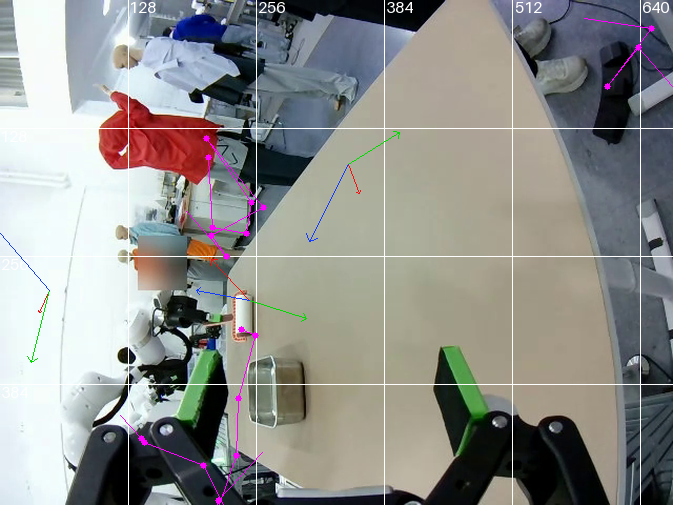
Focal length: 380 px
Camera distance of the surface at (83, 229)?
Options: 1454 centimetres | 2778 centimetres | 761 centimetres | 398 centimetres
398 centimetres
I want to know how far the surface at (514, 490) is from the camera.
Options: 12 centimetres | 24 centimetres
24 centimetres
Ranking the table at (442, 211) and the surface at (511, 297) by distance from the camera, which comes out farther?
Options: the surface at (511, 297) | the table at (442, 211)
the table at (442, 211)
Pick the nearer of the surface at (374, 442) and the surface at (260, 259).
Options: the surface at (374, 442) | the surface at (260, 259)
the surface at (374, 442)
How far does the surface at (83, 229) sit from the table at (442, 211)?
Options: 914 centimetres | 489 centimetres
489 centimetres
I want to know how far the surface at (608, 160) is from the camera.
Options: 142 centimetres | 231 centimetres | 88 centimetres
88 centimetres
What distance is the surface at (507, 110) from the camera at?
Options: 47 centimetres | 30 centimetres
30 centimetres
